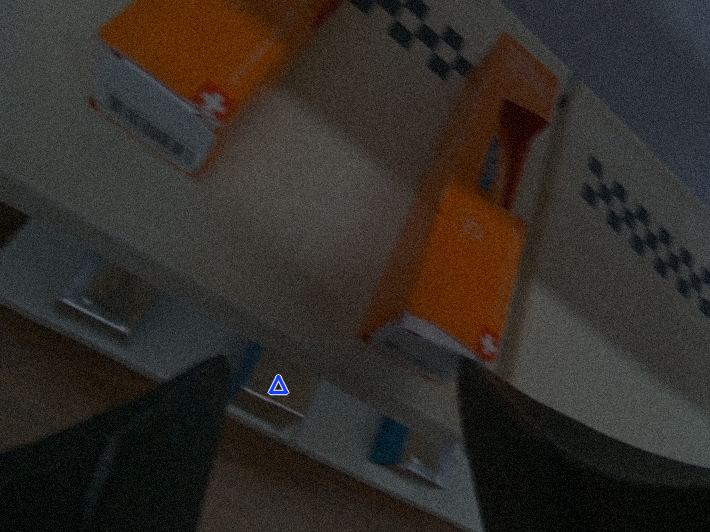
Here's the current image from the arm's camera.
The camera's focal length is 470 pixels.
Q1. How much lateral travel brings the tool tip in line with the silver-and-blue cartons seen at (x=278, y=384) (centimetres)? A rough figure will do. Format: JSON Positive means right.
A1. {"right_cm": -5}

